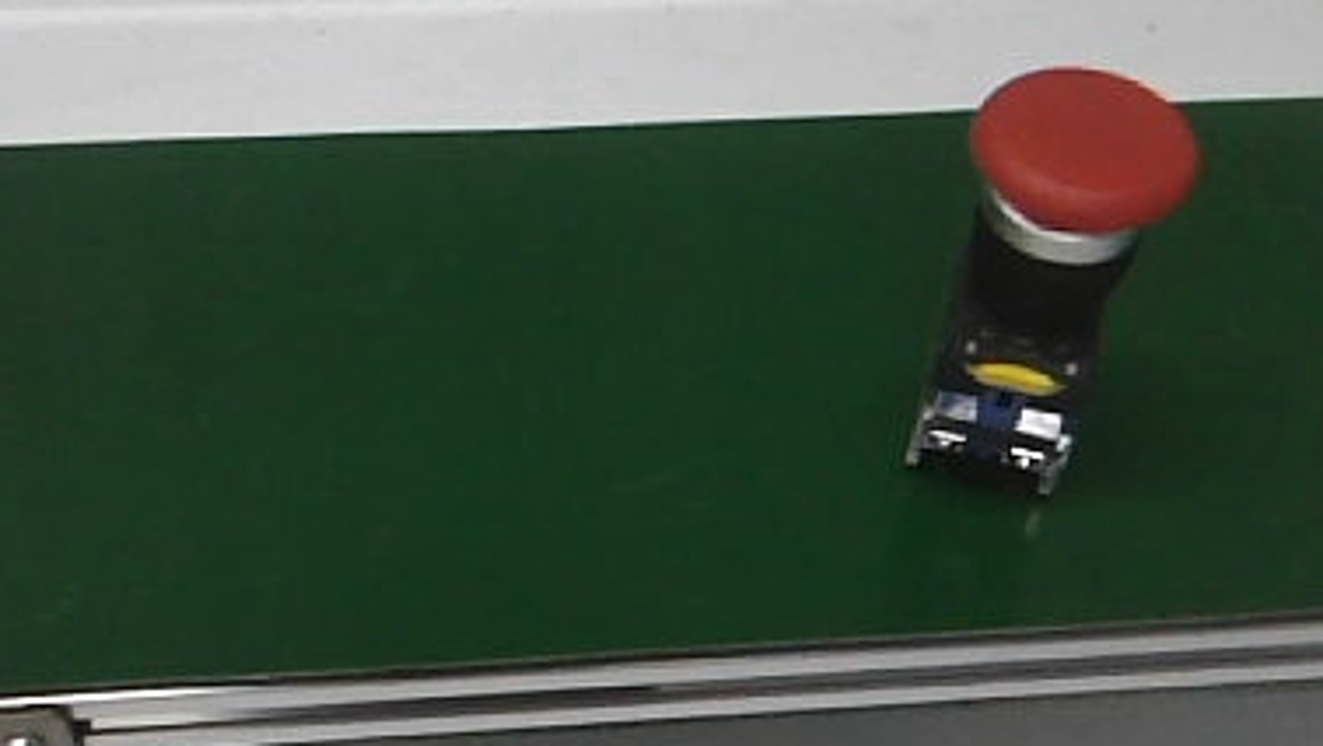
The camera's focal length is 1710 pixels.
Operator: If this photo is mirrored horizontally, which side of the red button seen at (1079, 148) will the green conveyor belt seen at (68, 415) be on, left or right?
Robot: Right
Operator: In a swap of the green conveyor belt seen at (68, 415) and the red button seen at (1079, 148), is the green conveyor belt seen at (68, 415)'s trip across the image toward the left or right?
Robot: Right
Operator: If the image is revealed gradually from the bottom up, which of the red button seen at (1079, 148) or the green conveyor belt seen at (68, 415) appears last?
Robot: The red button
